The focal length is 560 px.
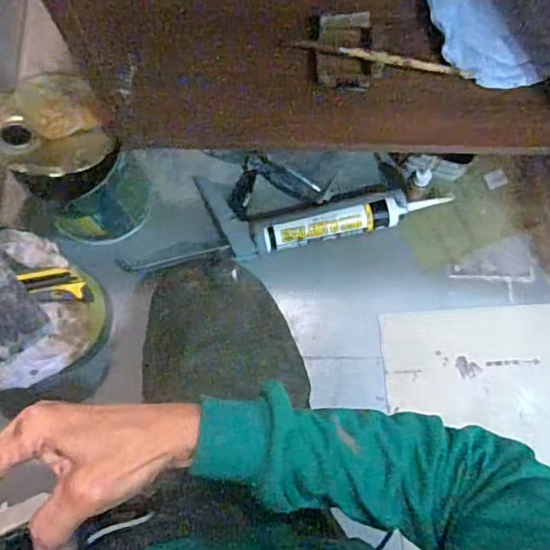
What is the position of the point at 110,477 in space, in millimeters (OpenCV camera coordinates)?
(-92, 113, 312)

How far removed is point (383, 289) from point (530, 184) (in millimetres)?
264

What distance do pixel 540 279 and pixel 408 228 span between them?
210mm

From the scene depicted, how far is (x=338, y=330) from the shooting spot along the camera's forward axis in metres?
0.848

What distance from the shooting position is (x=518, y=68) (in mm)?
627

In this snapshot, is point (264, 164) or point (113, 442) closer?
point (113, 442)

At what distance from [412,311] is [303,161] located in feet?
0.917

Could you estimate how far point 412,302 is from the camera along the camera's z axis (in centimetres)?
84.6

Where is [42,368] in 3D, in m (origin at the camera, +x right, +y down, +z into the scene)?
(-0.252, 0.101, 0.606)

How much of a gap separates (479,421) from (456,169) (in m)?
0.370

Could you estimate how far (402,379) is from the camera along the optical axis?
815 mm

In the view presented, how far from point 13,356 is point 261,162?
0.443 metres

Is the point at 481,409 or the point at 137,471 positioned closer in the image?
the point at 137,471

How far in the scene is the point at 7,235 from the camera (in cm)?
63.6

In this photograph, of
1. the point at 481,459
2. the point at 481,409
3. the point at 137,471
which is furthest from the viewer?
the point at 481,409

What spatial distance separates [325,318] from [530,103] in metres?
0.417

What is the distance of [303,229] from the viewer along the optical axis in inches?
31.50

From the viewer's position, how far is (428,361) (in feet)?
2.664

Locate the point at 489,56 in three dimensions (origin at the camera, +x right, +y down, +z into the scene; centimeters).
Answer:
(24.3, -24.8, 63.4)

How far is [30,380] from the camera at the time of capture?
1.989 feet

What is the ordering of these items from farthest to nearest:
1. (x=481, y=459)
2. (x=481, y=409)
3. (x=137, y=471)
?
(x=481, y=409), (x=481, y=459), (x=137, y=471)

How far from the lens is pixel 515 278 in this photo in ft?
2.749

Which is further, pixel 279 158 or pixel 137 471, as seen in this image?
pixel 279 158
